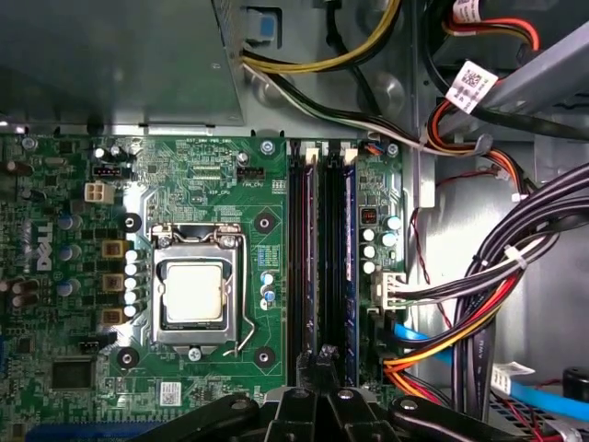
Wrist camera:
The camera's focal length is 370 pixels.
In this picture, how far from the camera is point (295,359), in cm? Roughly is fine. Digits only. 20
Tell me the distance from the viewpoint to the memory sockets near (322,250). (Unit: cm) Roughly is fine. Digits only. 20
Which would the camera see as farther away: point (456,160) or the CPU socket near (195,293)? point (456,160)
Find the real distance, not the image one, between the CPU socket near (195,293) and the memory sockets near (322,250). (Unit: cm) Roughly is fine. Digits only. 7
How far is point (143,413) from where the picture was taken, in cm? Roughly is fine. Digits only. 20
